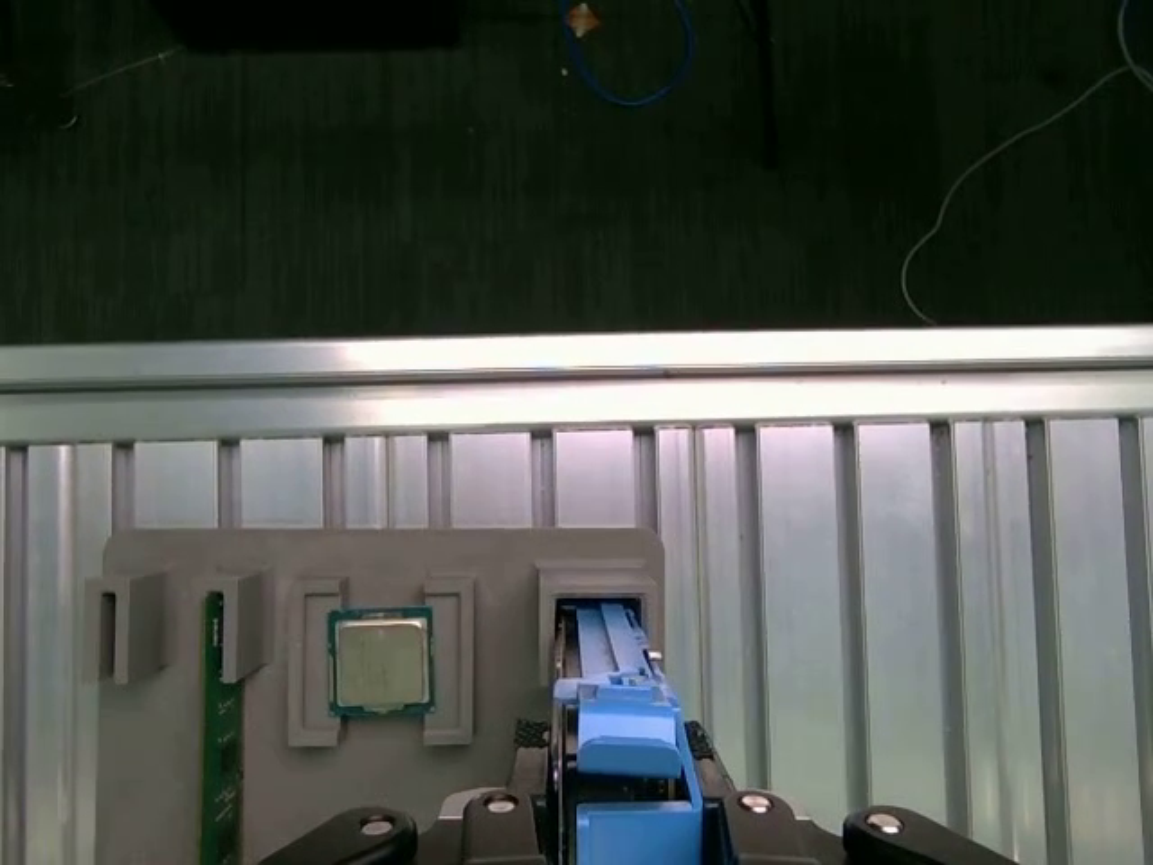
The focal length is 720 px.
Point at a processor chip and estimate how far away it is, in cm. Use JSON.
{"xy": [379, 647], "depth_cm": 24.9}
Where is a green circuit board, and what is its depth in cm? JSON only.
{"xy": [222, 770], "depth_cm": 24.3}
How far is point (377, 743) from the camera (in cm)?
25.9
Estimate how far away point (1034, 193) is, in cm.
116.6
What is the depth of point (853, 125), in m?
1.152
